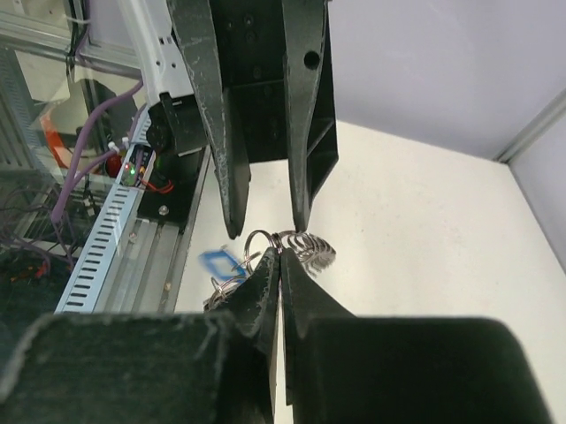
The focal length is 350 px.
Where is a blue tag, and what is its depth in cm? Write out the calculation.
Location: (223, 265)
Edge pixels: (213, 276), (233, 256)
Size in pixels = sqrt((233 - 213)^2 + (276 - 256)^2) = 28 px
Actual size: about 3.9 cm
Depth = focal length * actual size / size in pixels = 350 * 3.9 / 28 = 48.8 cm
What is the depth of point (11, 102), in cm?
80.4
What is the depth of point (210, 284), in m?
0.45
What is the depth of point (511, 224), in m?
0.70
